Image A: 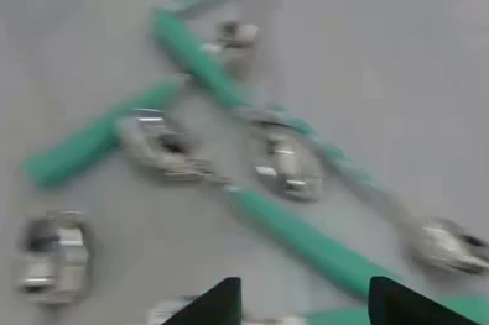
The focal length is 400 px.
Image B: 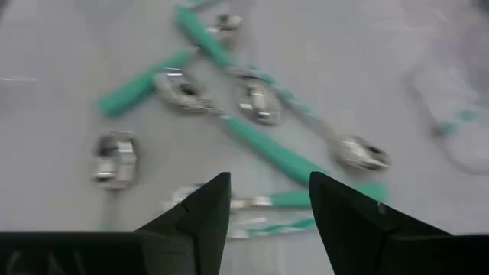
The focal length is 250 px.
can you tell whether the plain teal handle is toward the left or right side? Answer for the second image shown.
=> left
